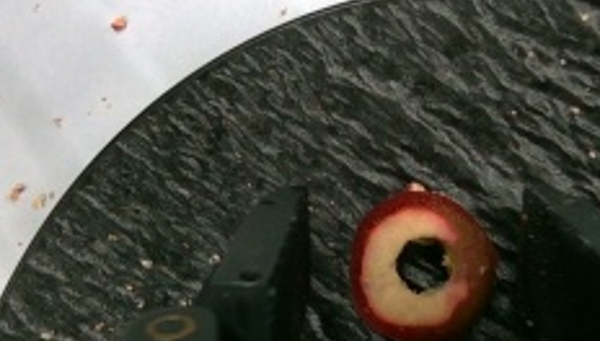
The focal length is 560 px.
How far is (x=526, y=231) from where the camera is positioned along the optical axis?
0.102 metres

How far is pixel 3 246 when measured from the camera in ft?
0.523

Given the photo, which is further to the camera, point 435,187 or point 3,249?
point 3,249

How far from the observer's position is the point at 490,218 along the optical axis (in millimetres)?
114

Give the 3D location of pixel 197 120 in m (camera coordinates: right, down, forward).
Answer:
(-0.022, -0.011, 0.128)

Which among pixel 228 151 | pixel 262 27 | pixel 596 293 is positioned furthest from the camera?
pixel 262 27

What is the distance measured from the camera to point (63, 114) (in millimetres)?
164

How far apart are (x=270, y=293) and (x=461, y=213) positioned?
1.88 inches

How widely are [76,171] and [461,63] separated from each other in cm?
10.5

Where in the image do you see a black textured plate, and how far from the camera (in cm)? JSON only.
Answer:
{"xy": [541, 89], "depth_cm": 11.1}

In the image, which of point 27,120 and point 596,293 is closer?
point 596,293

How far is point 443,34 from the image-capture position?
117mm

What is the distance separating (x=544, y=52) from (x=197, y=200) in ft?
0.265

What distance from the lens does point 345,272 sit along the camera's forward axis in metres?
0.121

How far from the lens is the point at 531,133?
4.42 inches

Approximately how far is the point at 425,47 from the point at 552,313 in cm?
6.2

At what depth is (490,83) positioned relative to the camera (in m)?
0.115

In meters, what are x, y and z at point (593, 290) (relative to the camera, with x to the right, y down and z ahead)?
(0.038, 0.016, 0.068)
